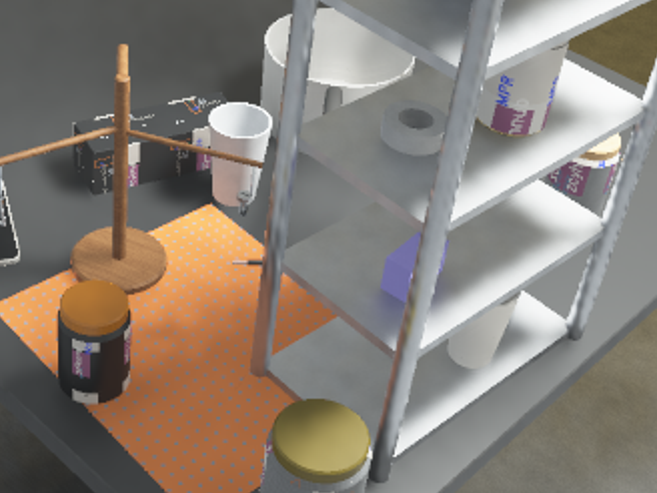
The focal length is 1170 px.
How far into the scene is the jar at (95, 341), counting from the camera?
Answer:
1.11 m
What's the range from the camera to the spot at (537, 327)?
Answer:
1.32 m
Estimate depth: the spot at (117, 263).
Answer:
1.31 m
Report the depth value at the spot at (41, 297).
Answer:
1.27 m
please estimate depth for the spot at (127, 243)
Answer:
1.34 m
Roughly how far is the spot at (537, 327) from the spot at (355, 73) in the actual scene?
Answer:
0.52 m
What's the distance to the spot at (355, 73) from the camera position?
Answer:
1.67 m
